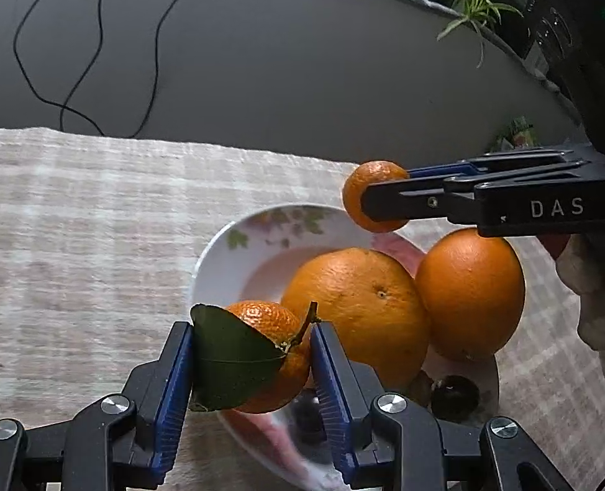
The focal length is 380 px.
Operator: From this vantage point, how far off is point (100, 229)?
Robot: Somewhere near 8.0 in.
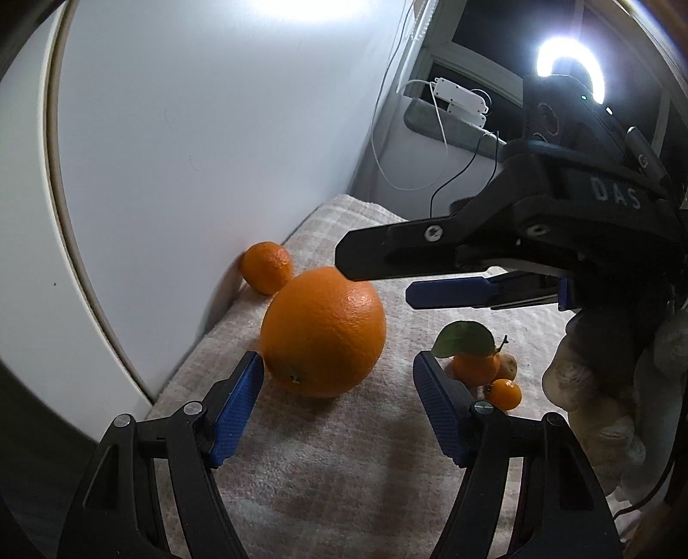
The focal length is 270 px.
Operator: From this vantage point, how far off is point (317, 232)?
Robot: Somewhere near 10.6 in.
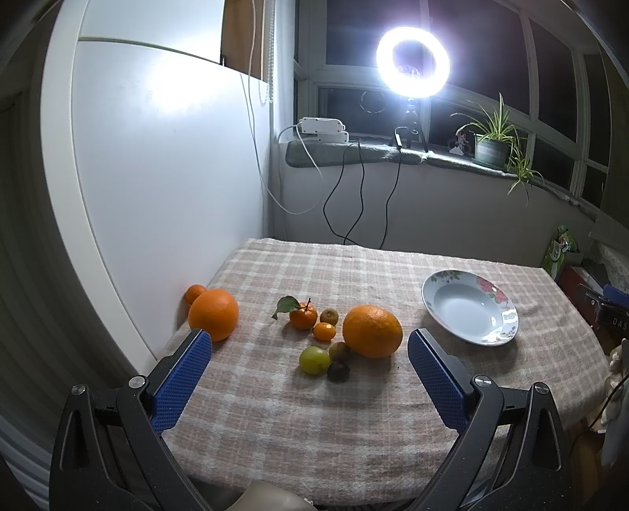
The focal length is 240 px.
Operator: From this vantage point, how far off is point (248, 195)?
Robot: Somewhere near 22.9 in.
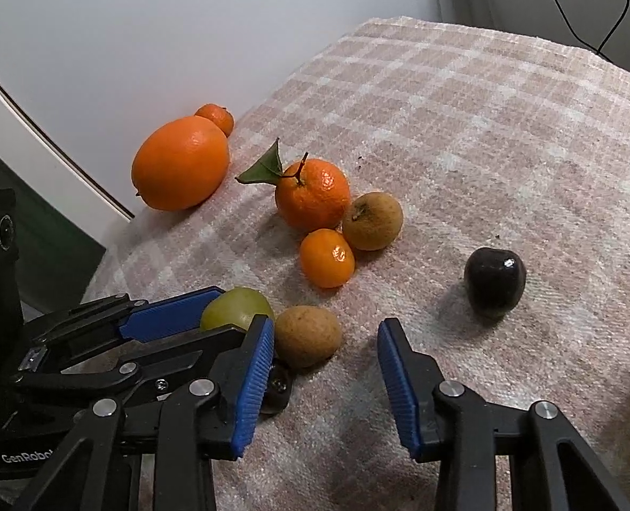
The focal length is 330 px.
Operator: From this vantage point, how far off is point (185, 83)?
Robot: Somewhere near 10.3 in.
